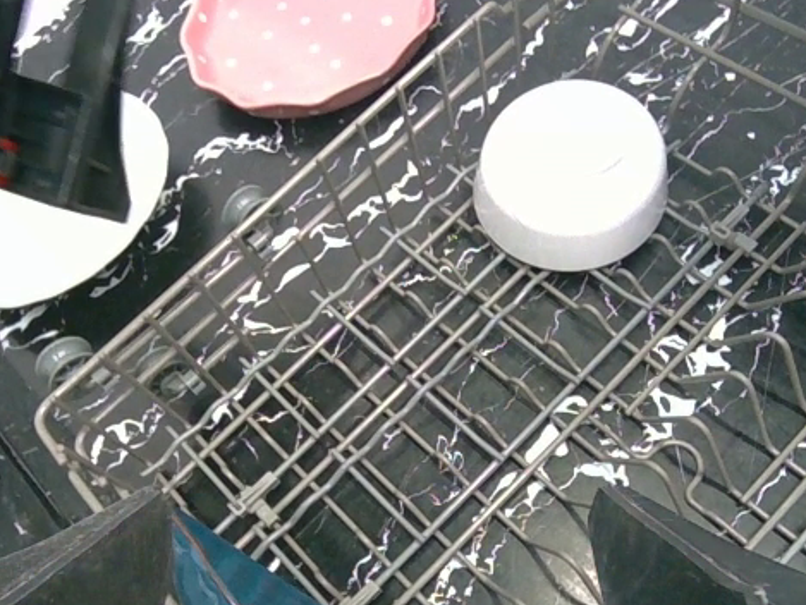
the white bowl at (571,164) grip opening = 10 centimetres
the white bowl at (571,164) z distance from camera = 38 centimetres
